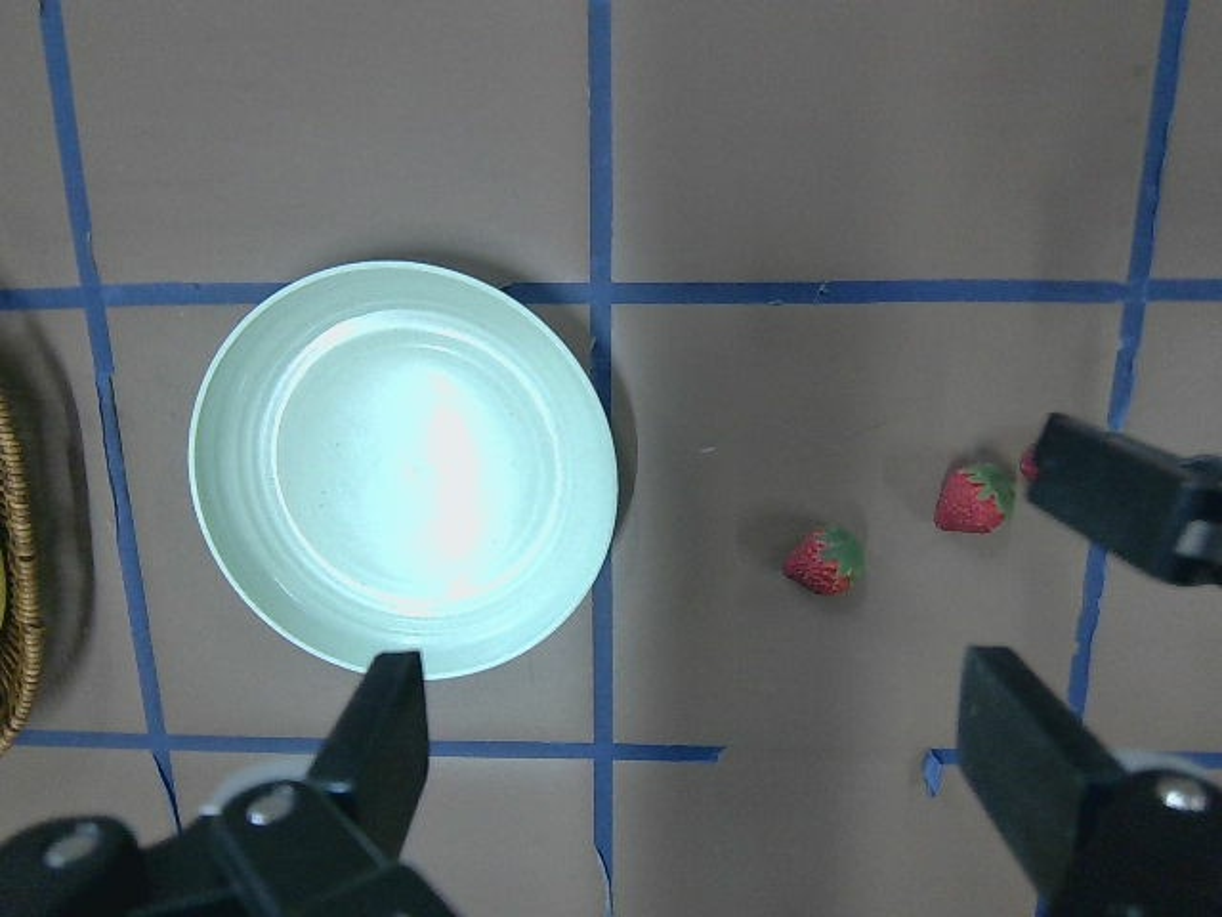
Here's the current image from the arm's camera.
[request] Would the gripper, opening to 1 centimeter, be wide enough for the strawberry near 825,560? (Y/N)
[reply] N
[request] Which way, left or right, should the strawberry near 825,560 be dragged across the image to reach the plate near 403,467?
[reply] Left
